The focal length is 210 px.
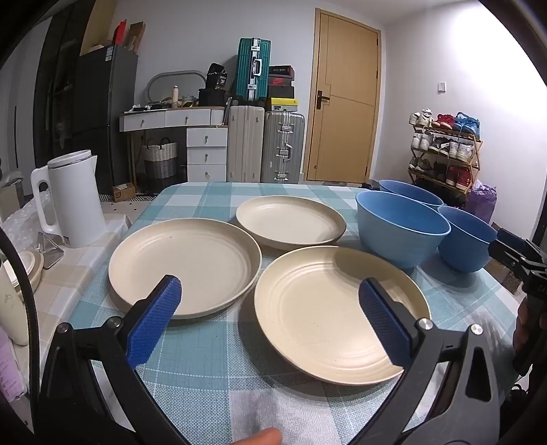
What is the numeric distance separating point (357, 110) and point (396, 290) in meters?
2.896

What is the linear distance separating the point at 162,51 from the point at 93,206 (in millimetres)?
2511

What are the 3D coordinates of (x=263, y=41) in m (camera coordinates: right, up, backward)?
(-0.083, 1.761, -1.515)

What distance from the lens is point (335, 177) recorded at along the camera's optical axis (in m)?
2.821

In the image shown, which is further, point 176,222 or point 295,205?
point 295,205

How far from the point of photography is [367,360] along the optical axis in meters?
0.171

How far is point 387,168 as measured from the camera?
2.624m

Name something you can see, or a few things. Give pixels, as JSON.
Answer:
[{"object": "white kettle", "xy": [74, 199]}]

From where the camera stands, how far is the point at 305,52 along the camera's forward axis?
1.956 meters

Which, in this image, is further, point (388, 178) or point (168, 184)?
point (388, 178)

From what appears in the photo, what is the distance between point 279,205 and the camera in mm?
518

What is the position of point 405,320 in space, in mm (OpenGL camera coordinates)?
(55, -41, -70)

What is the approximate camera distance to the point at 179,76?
6.082 feet

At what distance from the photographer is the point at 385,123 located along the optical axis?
2557 millimetres

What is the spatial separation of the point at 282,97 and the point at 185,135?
1063 millimetres

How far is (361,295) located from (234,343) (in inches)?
6.05

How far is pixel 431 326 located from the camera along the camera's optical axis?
61 mm

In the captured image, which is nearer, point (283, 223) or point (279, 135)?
point (283, 223)
